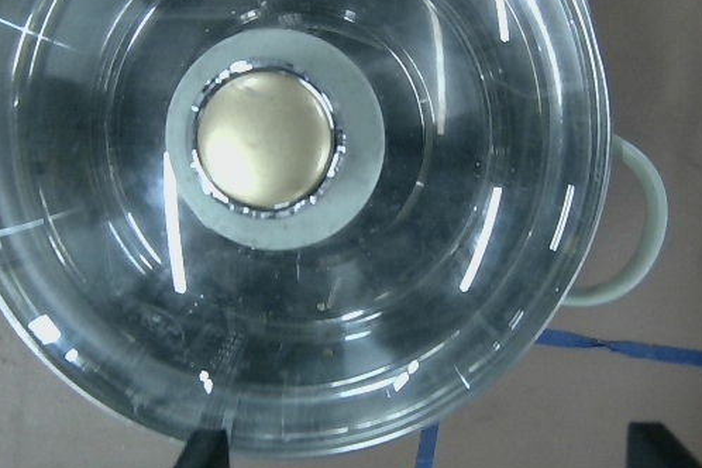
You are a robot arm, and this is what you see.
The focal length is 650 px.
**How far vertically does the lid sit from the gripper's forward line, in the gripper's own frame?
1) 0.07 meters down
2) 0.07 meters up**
2)

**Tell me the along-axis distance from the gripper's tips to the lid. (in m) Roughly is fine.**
0.03 meters

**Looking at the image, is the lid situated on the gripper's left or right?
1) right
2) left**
2)

